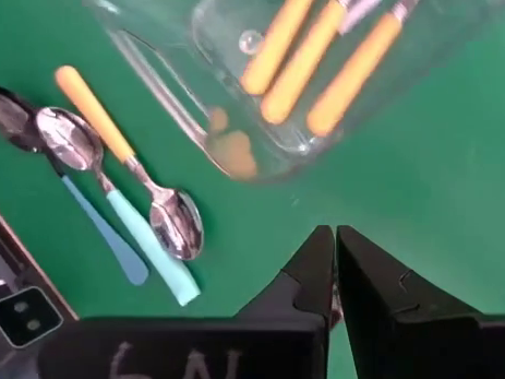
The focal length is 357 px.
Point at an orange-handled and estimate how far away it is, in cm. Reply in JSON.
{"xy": [97, 110], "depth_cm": 28.2}
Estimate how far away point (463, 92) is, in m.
0.253
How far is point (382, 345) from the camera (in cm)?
6.6
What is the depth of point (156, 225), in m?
0.276
